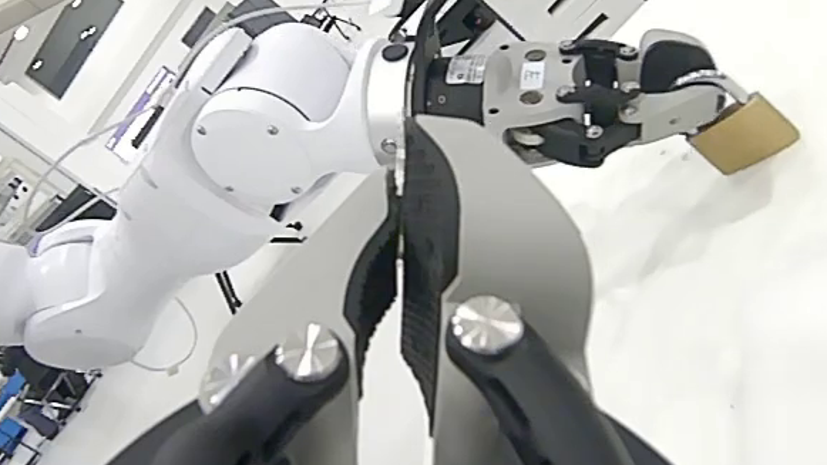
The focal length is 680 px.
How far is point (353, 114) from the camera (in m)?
0.375
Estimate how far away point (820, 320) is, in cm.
27.2
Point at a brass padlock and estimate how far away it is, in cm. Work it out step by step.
Position in the image: (746, 135)
Endpoints: (710, 163), (781, 114)
Span in the image = √((781 - 710)² + (163 - 114)²) = 86 px
Physical span ≈ 4.3 cm
Distance from the camera = focal length · physical span / span in the image = 680 · 4.3 / 86 = 34.0 cm
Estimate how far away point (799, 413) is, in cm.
25.5
